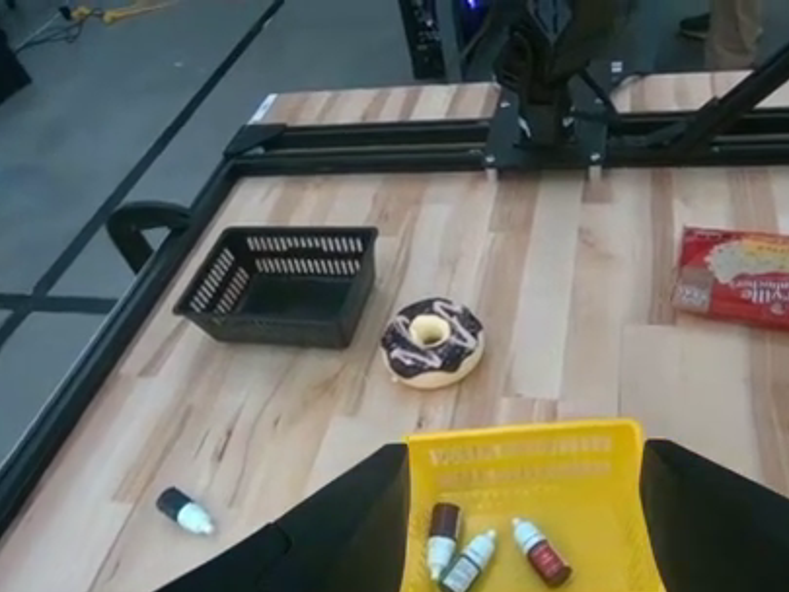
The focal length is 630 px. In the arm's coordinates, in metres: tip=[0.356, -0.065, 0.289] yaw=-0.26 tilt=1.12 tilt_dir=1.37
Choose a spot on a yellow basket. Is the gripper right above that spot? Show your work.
Yellow basket: pixel (546, 474)
Spot straight below the gripper: below the picture
Offset right in the picture ≈ -0.001 m
Offset up in the picture ≈ 0.179 m
Picture right, in the arm's axes = (cos(yaw), sin(yaw)) = (cos(-0.26), sin(-0.26)) = (0.966, -0.257)
Picture up, in the arm's axes = (-sin(yaw), cos(yaw)) = (0.257, 0.966)
Move = offset right * picture right + offset up * picture up = -0.001 * (0.966, -0.257) + 0.179 * (0.257, 0.966) = (0.045, 0.173) m
Target = tip + move = (0.356, -0.065) + (0.045, 0.173) = (0.401, 0.108) m
Distance to move = sqrt(0.045^2 + 0.173^2) = 0.179 m
Lined up (within 0.02 m)? 0.179 >= 0.02, so no
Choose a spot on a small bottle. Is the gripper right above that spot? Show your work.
Small bottle: pixel (546, 561)
Spot straight below the gripper: below the picture
Offset right in the picture ≈ -0.006 m
Offset up in the picture ≈ 0.114 m
Picture right, in the arm's axes = (cos(yaw), sin(yaw)) = (cos(-0.26), sin(-0.26)) = (0.966, -0.257)
Picture up, in the arm's axes = (-sin(yaw), cos(yaw)) = (0.257, 0.966)
Move = offset right * picture right + offset up * picture up = -0.006 * (0.966, -0.257) + 0.114 * (0.257, 0.966) = (0.024, 0.112) m
Target = tip + move = (0.356, -0.065) + (0.024, 0.112) = (0.380, 0.047) m
Distance to move = sqrt(0.024^2 + 0.112^2) = 0.115 m
Lined up (within 0.02 m)? 0.115 >= 0.02, so no
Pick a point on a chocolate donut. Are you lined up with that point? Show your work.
Chocolate donut: pixel (435, 332)
Spot straight below the gripper: below the picture
Offset right in the picture ≈ -0.078 m
Offset up in the picture ≈ 0.306 m
Picture right, in the arm's axes = (cos(yaw), sin(yaw)) = (cos(-0.26), sin(-0.26)) = (0.966, -0.257)
Picture up, in the arm's axes = (-sin(yaw), cos(yaw)) = (0.257, 0.966)
Move = offset right * picture right + offset up * picture up = -0.078 * (0.966, -0.257) + 0.306 * (0.257, 0.966) = (0.003, 0.316) m
Target = tip + move = (0.356, -0.065) + (0.003, 0.316) = (0.359, 0.251) m
Distance to move = sqrt(0.003^2 + 0.316^2) = 0.316 m
Lined up (within 0.02 m)? 0.316 >= 0.02, so no
